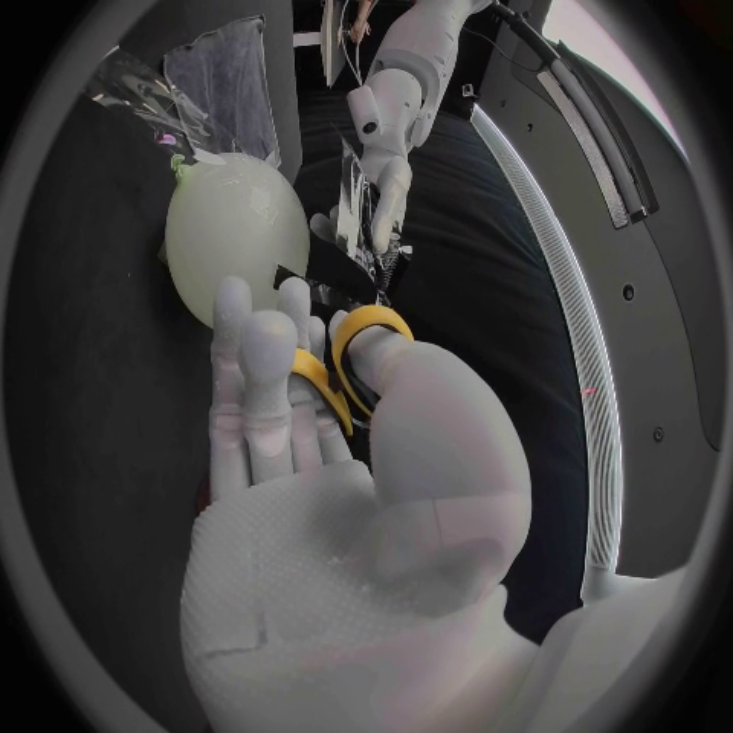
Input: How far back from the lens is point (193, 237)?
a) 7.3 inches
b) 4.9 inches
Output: b
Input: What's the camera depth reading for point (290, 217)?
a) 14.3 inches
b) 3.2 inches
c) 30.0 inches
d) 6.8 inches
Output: d
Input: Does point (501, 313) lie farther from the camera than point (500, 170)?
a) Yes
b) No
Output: b
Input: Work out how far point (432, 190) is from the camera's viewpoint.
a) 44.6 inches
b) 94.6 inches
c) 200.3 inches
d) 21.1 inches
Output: a
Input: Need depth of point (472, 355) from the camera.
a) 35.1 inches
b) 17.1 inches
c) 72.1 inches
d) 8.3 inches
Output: a
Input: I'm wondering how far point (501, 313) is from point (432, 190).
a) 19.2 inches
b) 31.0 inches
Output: b
